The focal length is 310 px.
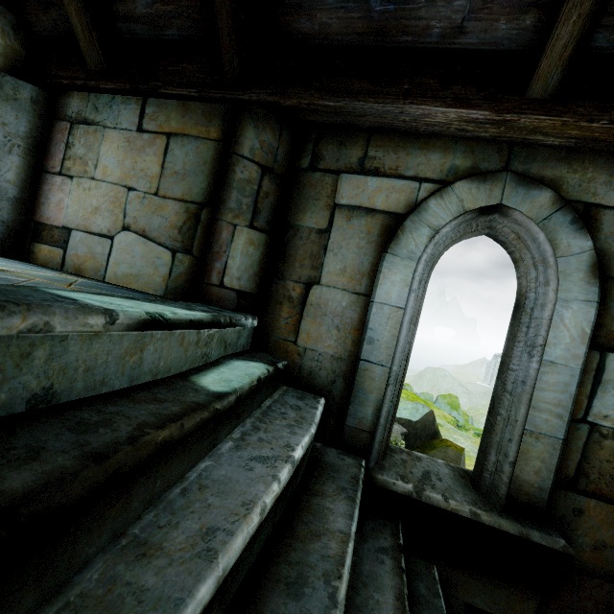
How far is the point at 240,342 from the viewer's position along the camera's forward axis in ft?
6.75

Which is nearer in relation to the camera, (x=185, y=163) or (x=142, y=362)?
(x=142, y=362)

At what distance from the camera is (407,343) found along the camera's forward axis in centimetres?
221

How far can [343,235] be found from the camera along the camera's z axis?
89.2 inches

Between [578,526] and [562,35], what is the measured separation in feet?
9.01

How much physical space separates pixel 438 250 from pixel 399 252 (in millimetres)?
302

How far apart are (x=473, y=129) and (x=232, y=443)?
7.30 ft

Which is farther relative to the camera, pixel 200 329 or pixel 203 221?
pixel 203 221

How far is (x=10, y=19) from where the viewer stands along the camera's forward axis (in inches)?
97.0

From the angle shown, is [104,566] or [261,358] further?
[261,358]

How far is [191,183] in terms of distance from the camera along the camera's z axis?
2.28m

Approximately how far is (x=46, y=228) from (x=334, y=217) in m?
2.41

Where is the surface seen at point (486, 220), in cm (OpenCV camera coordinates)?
(122, -59, 209)

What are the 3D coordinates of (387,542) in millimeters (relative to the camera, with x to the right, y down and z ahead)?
(450, 1324, 1726)

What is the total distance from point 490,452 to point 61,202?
3.81m

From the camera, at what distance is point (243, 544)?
0.89 meters

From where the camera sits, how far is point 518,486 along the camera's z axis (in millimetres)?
1940

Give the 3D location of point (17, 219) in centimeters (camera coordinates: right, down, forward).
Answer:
(-237, -72, 251)

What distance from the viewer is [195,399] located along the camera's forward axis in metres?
1.16

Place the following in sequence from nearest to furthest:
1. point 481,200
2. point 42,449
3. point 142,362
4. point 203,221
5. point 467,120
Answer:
point 42,449 → point 142,362 → point 467,120 → point 481,200 → point 203,221

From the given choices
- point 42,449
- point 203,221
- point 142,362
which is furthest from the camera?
point 203,221

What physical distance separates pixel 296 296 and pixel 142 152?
5.41 ft

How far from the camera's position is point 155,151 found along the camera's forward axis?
92.9 inches
